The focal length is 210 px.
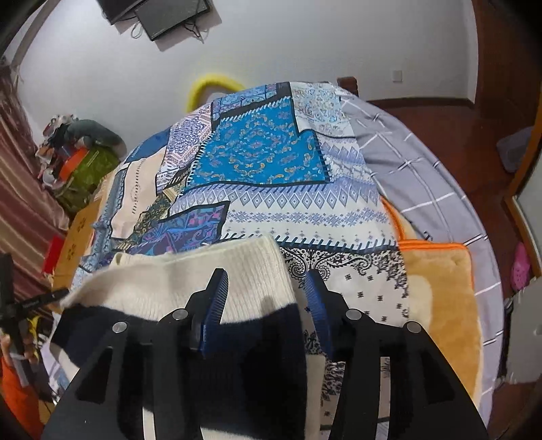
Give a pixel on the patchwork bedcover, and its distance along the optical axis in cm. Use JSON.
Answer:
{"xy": [271, 159], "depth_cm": 35.2}

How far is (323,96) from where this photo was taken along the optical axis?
43.2 cm

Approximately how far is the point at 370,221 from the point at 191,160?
1.215 feet

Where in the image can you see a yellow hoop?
(209,82)

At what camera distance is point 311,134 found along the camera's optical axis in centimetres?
33.3

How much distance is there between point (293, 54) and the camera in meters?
0.931

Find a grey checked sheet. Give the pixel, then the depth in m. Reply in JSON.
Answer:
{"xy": [407, 159], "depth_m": 0.286}

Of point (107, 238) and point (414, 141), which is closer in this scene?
point (414, 141)

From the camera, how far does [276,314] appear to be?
171mm

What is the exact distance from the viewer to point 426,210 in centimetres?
24.7

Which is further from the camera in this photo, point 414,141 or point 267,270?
point 414,141

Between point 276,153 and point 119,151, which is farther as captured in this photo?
point 119,151

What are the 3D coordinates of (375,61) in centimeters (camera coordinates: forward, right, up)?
(90.6, 72.3, 106.4)

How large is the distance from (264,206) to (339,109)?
0.996 feet

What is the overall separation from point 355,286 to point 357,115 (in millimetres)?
355

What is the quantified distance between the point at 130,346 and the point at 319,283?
0.306ft

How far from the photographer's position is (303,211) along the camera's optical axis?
0.893 feet

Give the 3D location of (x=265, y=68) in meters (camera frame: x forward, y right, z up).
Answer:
(1.012, 0.006, 0.948)

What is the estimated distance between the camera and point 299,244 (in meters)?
0.233

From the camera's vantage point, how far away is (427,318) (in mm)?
165
